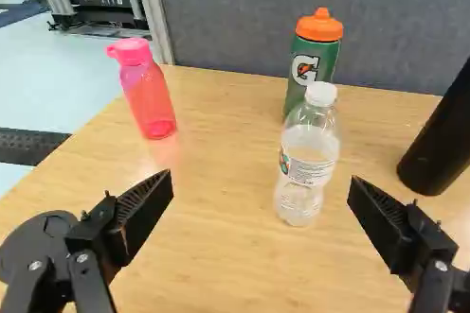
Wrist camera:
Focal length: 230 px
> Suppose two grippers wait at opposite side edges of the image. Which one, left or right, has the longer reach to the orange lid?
left
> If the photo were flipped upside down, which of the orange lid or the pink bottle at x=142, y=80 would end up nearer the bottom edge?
the orange lid
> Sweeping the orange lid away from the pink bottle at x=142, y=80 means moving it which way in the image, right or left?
right
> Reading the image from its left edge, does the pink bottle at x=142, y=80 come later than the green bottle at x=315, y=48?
no
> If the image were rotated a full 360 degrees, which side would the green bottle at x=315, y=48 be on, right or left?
right
